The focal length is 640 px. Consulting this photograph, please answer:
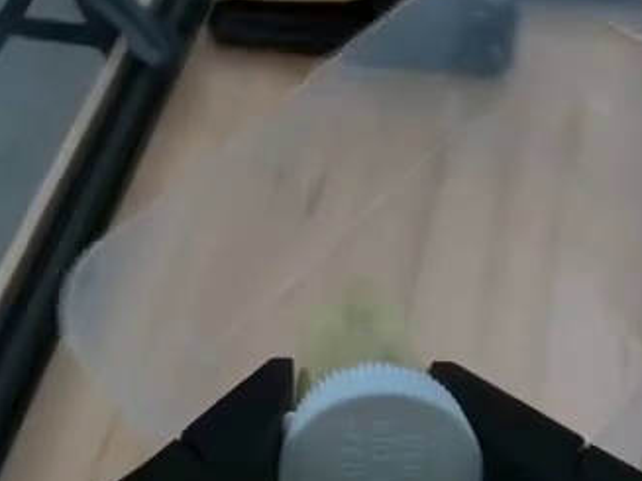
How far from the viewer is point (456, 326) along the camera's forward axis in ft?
0.721

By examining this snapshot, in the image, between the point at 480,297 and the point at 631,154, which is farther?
the point at 631,154

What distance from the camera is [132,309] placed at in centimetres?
23.3

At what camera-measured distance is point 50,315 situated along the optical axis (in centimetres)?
23.4

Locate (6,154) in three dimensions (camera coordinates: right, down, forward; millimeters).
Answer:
(-626, -171, 1270)

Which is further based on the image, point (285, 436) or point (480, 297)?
point (480, 297)

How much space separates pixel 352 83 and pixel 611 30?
0.374 ft

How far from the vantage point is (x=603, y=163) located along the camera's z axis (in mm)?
248

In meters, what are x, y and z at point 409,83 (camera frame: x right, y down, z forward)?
(0.037, -0.066, 0.275)

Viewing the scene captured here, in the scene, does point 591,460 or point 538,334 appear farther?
point 538,334

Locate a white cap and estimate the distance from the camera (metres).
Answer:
(381,462), 0.074 metres

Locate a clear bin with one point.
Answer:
(544,161)

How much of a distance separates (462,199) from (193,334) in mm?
113

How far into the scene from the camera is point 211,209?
252 mm

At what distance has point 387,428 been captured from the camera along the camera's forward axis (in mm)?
73

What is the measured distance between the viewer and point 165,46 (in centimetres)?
28.2

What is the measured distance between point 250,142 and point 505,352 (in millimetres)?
132

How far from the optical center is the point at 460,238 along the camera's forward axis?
0.776ft

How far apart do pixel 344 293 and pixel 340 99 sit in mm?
90
